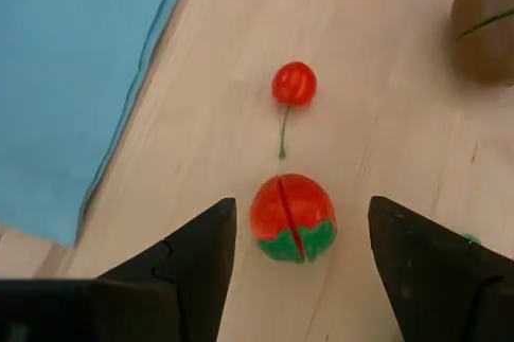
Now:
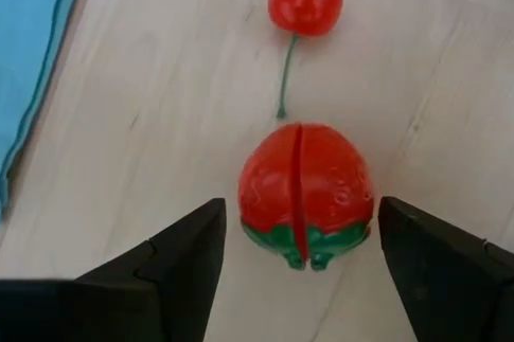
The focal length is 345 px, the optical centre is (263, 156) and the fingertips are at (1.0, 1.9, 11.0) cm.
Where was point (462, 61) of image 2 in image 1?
[389, 122]
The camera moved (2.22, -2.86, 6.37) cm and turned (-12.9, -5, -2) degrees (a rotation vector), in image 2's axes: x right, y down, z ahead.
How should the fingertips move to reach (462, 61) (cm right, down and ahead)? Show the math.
Same point in image 1: (389, 122)
Lens distortion: small, but there's too little parallax to triangulate reliably
Depth by eye ~ 12.5 cm
Right of the camera = (x - centre x) * depth / focal length = (462 - 263) * 12.5 / 345 = 7.2 cm
Down from the camera = (y - centre y) * depth / focal length = (61 - 156) * 12.5 / 345 = -3.4 cm
Offset = (right, down, depth) - fingertips = (7.2, -3.4, 12.5) - (1.0, 1.9, 11.0) = (6.2, -5.3, 1.5) cm
Would the fingertips close on that exact spot? no
